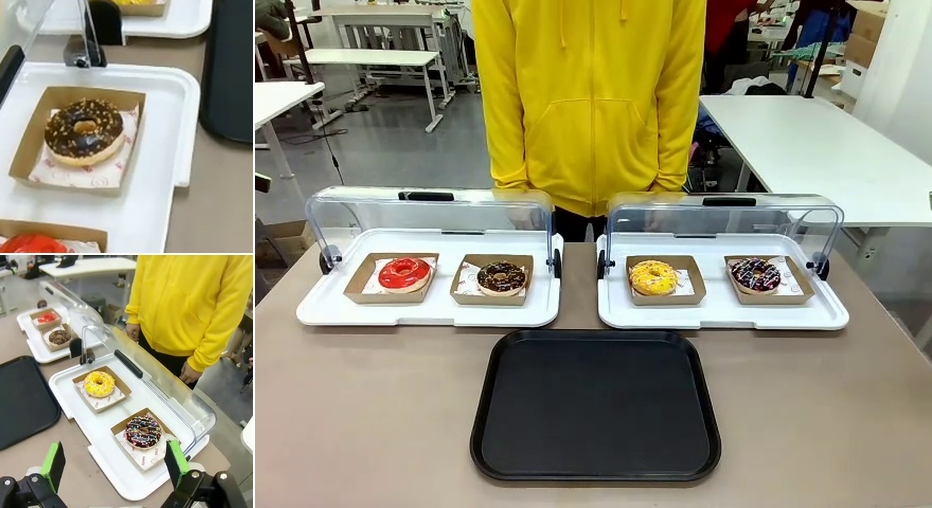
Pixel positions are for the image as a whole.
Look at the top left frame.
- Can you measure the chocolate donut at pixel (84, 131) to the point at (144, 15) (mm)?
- Approximately 275 mm.
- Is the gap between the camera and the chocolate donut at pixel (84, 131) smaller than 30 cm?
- No.
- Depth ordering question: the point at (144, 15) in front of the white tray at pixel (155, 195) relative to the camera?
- No.
